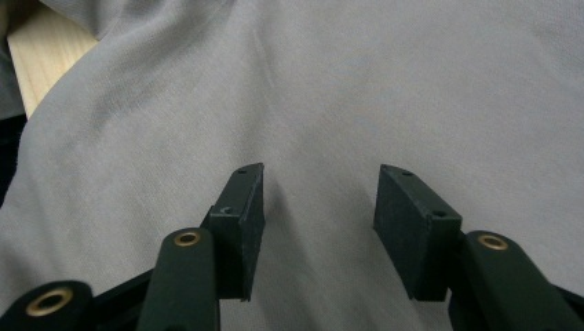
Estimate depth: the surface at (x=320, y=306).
0.126 metres

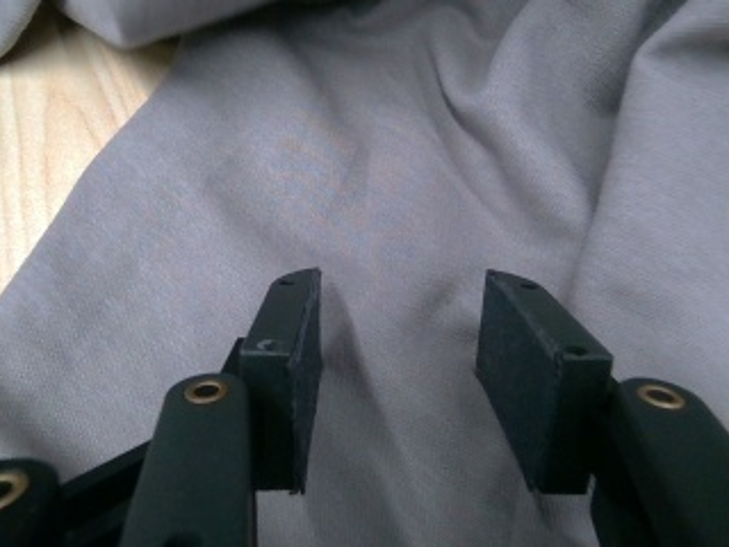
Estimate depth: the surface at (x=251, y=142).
0.134 metres

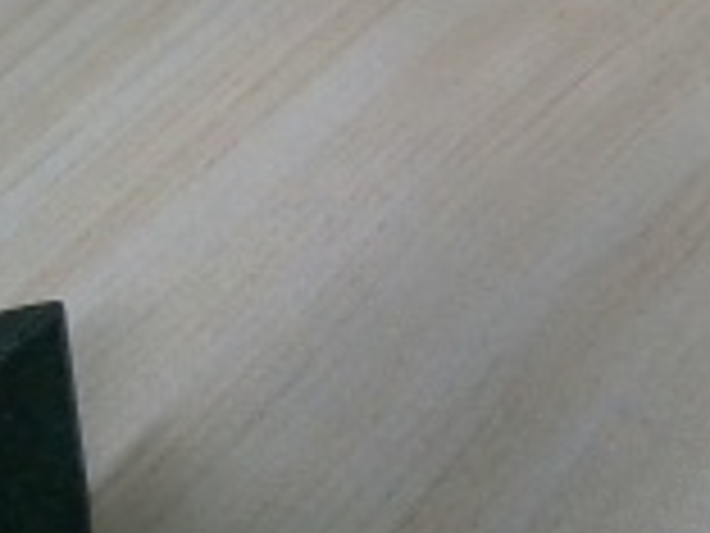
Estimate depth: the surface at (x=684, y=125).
0.115 metres

